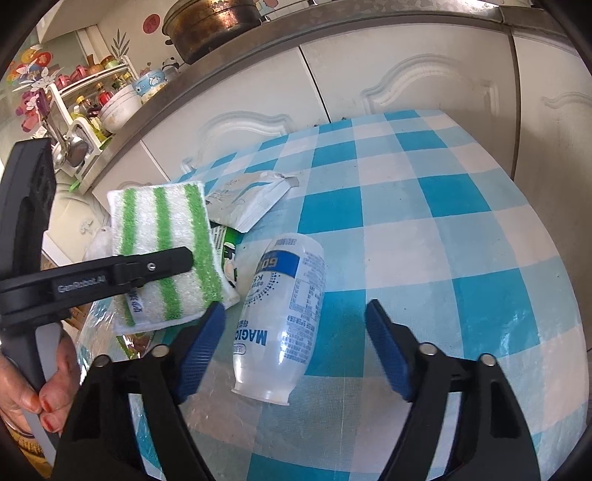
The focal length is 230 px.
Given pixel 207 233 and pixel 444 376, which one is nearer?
pixel 444 376

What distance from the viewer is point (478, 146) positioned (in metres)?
0.186

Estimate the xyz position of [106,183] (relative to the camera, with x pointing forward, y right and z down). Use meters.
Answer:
(0.521, -0.619, -0.199)

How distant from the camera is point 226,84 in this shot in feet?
1.051

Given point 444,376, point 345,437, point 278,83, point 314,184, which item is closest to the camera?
point 444,376

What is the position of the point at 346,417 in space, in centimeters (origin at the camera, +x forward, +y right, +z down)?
(9.1, 2.5, 9.0)

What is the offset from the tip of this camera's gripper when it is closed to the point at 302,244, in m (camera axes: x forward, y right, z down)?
(0.000, 0.001, -0.037)

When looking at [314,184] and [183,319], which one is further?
[314,184]

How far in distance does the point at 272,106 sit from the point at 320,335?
0.381 m

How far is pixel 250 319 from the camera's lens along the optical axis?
105 mm

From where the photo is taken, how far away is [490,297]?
0.322 feet

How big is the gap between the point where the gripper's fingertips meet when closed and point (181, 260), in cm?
9.0

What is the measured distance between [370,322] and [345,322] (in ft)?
0.093

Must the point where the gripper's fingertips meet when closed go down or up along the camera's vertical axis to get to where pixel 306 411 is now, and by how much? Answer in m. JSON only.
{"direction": "down", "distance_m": 0.055}

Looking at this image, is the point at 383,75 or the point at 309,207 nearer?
the point at 309,207

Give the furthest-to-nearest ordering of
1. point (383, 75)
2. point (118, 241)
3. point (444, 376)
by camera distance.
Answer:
point (383, 75) → point (118, 241) → point (444, 376)

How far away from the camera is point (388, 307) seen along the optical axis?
125mm

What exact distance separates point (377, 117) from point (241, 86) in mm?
242

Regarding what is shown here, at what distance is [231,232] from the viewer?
0.714 ft

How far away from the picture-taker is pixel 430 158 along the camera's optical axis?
202 millimetres

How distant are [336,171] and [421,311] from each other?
17.7 centimetres

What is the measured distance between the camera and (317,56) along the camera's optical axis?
0.896ft

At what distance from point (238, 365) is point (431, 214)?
16.9cm

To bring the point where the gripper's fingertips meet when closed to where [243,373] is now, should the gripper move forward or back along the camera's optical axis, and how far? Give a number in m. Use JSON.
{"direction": "back", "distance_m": 0.036}

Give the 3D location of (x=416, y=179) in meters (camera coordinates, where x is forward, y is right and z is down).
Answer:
(0.188, 0.112, -0.062)

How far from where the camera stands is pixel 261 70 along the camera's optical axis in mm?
300

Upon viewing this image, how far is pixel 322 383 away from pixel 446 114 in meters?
0.388
